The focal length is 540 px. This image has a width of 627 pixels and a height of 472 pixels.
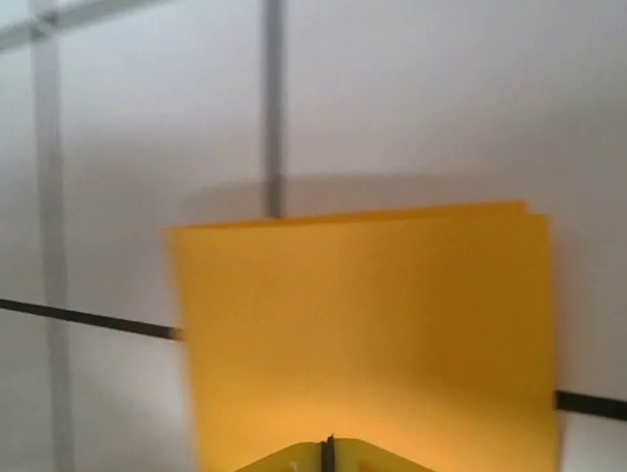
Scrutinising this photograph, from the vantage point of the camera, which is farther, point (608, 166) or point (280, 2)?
point (280, 2)

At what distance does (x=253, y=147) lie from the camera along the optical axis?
14.2cm

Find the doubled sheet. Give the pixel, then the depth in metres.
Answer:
[358,335], 0.113 metres

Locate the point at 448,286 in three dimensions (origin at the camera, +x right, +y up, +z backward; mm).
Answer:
(26, -10, -102)

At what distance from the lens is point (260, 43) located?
140mm

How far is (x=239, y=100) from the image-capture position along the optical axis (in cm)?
14.4

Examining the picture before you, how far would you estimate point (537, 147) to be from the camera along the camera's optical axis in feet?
0.34

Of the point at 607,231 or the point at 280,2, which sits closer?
the point at 607,231

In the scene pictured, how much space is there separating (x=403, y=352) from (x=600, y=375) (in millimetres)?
37

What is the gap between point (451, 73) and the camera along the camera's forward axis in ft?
0.37

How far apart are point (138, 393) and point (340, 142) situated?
10.6cm

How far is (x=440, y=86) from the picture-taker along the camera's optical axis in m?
0.12

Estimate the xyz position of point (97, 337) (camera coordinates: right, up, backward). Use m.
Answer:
(-0.074, -0.035, -0.183)

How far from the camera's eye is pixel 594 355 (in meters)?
0.10

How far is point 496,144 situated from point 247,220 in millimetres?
65

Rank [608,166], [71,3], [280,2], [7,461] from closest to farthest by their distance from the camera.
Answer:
[608,166] → [280,2] → [71,3] → [7,461]

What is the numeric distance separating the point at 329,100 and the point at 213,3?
47 mm

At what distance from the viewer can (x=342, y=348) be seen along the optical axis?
0.12 meters
